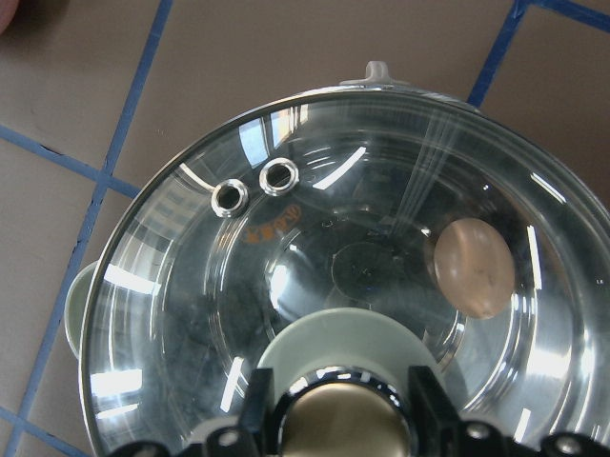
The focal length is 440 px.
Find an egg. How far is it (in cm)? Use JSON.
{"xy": [473, 259], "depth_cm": 23.4}
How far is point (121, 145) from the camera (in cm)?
35.3
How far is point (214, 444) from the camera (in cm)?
10.7
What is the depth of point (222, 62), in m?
0.333
